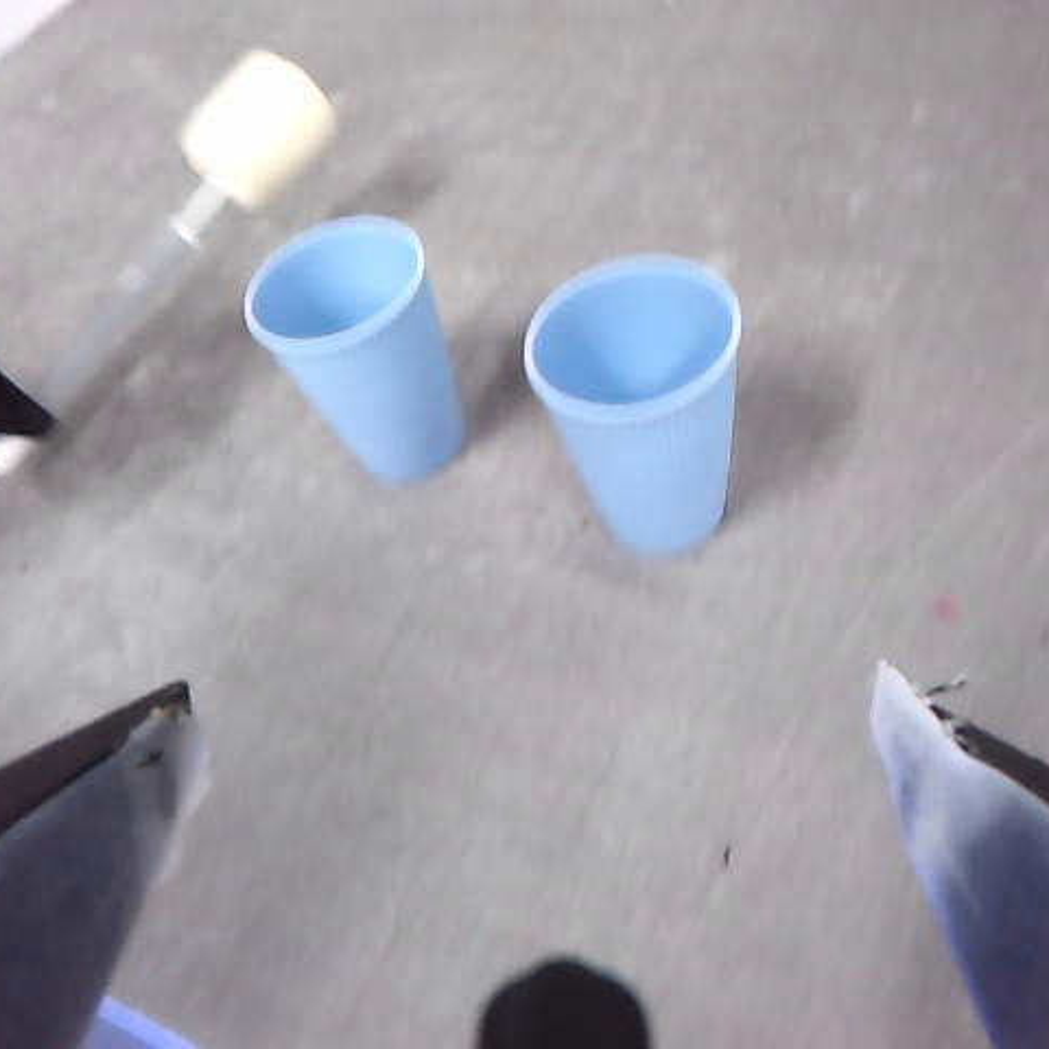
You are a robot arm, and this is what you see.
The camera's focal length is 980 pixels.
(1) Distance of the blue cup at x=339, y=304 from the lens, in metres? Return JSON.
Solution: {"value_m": 0.466}
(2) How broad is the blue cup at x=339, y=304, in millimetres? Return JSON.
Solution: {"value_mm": 71}
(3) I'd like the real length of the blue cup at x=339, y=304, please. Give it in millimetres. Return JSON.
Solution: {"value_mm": 122}
